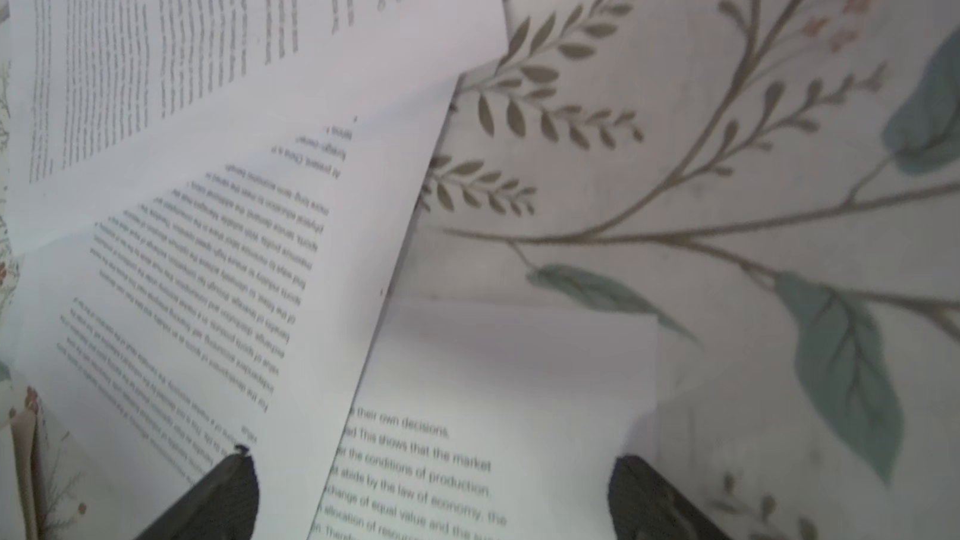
Projected onto the approach axis, the distance from the fingertips to the top sheet near <206, 25> comes to 139 millimetres.
To aim directly at the top sheet near <206, 25>, the end effector must shift, in its own camera frame, up.
To be in line with the top sheet near <206, 25>, the fingertips should slide 99 millimetres left.
